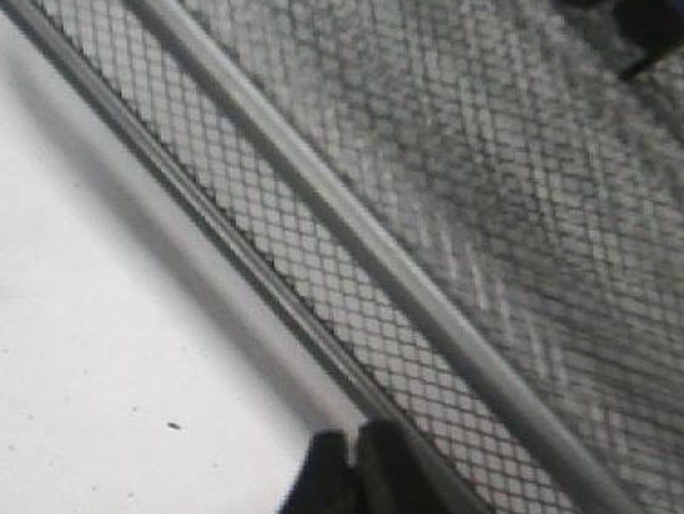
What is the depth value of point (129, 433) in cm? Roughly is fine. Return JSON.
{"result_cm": 20}
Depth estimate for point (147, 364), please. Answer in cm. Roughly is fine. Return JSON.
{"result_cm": 21}
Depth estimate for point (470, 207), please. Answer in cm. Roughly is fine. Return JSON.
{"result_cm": 23}
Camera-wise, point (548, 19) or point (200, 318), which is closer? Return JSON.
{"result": "point (200, 318)"}
